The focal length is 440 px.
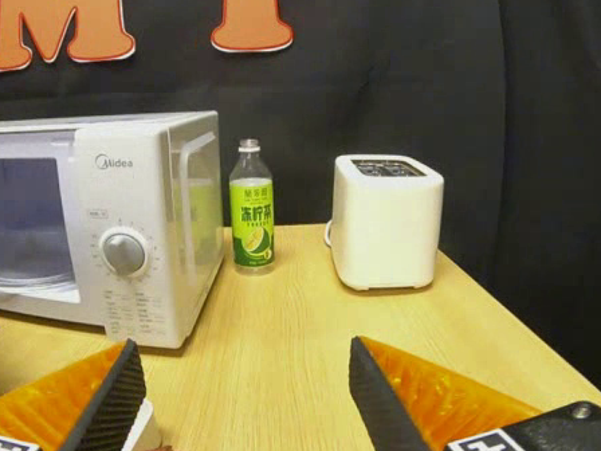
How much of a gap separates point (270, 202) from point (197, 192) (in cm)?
17.1

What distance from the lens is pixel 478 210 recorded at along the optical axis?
89.6 cm

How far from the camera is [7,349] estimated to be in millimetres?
387

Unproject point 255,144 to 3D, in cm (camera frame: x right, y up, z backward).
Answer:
(-6.6, 13.6, -62.0)

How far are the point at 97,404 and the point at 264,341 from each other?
363 millimetres

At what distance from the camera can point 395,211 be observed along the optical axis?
0.51 m

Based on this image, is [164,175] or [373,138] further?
[373,138]

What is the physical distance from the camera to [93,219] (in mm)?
361

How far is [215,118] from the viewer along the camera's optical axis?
0.59m

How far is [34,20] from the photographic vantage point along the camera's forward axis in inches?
26.55

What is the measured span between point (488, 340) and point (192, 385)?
0.31 meters

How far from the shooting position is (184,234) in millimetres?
424

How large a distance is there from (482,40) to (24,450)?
96.9 cm

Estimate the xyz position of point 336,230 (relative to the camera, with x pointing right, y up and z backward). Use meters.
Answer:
(0.054, -0.009, -0.640)

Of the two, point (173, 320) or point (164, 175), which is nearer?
point (164, 175)

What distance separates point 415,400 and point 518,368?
33.4cm

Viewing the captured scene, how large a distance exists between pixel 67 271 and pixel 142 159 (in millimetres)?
274

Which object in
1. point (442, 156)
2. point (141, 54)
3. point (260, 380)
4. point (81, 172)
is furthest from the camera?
point (442, 156)

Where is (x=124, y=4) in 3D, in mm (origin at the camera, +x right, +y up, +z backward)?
(-349, 495, -693)

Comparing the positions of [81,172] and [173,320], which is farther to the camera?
[173,320]

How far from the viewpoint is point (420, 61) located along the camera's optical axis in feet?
2.58

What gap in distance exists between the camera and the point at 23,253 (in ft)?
1.81

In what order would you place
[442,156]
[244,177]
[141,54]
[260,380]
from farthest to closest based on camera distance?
[442,156]
[141,54]
[244,177]
[260,380]
